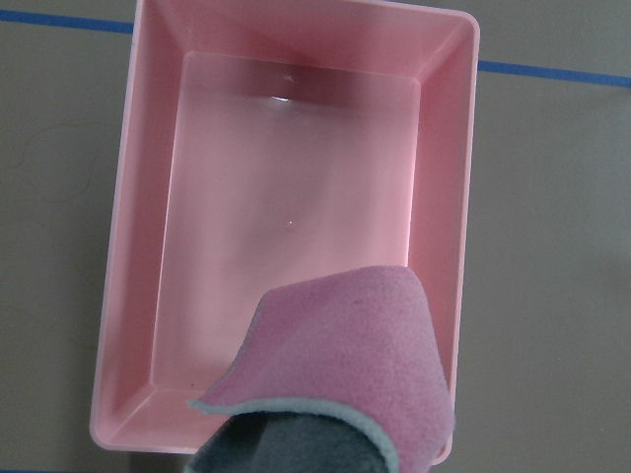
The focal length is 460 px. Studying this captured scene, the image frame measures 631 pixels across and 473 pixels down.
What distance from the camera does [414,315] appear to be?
203 millimetres

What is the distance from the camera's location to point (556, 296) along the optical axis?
1.431ft

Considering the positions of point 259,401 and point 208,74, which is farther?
point 208,74

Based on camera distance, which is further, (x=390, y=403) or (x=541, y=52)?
(x=541, y=52)

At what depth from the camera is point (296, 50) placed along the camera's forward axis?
15.85 inches

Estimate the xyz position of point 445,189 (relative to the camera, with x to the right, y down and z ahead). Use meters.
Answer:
(0.101, -0.036, 0.359)

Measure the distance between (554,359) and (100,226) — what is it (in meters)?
0.438

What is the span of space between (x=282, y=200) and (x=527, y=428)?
314 mm

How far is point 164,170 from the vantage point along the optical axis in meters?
0.391

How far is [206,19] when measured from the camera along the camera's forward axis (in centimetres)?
36.5

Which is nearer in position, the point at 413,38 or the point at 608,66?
the point at 413,38

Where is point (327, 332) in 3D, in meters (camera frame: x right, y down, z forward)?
(0.005, 0.042, 0.198)

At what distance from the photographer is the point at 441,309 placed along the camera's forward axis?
0.347m

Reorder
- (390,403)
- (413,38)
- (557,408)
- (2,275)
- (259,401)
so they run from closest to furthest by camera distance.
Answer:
(390,403)
(259,401)
(413,38)
(2,275)
(557,408)

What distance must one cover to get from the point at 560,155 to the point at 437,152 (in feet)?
0.489

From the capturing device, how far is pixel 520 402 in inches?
16.87

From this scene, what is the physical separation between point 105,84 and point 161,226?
0.461ft

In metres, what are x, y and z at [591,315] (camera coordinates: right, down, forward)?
(0.264, 0.078, 0.438)

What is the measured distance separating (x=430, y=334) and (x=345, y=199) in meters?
0.232

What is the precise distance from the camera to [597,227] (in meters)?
0.443

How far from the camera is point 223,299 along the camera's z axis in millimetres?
407

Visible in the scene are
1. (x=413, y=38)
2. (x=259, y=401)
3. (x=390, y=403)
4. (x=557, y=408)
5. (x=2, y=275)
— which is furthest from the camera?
(x=557, y=408)

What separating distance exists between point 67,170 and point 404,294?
13.23 inches
